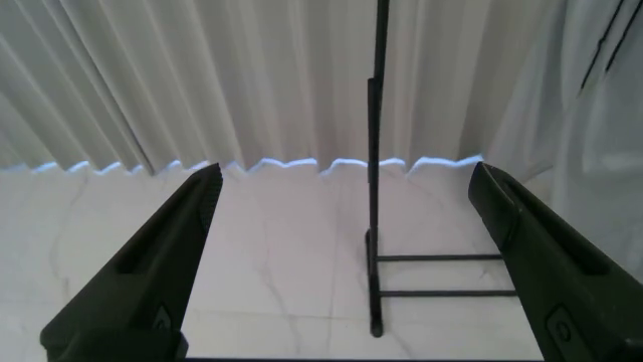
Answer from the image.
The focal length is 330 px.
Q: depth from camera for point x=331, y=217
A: 141 cm
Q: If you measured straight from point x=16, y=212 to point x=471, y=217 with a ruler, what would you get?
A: 210 cm
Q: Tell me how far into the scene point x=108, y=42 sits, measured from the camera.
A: 126 cm
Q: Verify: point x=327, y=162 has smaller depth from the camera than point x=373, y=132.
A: no
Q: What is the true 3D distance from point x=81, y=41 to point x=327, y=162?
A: 112 cm
